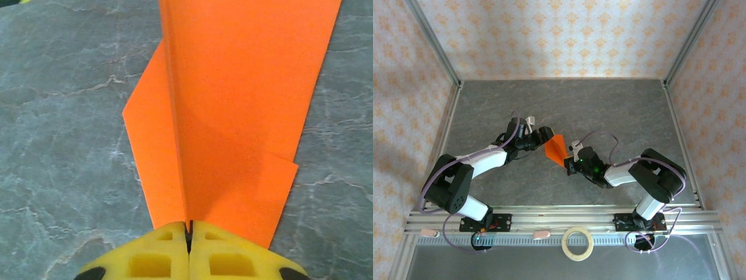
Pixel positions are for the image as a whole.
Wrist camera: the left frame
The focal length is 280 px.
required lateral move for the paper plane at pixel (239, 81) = right
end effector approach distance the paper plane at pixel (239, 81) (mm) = 65
